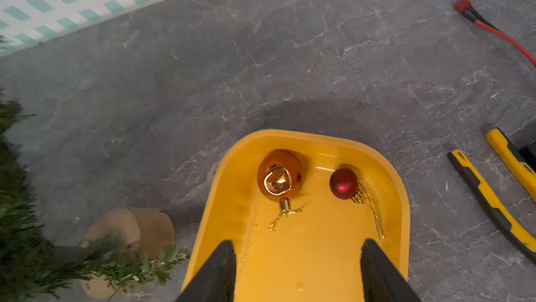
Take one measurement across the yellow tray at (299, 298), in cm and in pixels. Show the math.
True size ≈ 16.6 cm
Edge pixels: (197, 235), (408, 245)
Size in the image = √((408 − 197)² + (245 − 235)²) = 211 px
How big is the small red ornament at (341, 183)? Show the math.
True size ≈ 2.6 cm
Edge pixels: (329, 183), (358, 183)
Size in the image = 358 − 329 = 29 px
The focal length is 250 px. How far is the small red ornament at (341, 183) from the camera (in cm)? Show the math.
Distance = focal length × true size ÷ size in the image = 250 × 2.6 ÷ 29 = 22.4 cm
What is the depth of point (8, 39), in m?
0.544
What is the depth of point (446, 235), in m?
0.220
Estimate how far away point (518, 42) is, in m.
0.260
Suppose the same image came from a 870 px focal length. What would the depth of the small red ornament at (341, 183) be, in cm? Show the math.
Distance = focal length × true size ÷ size in the image = 870 × 2.6 ÷ 29 = 78.0 cm
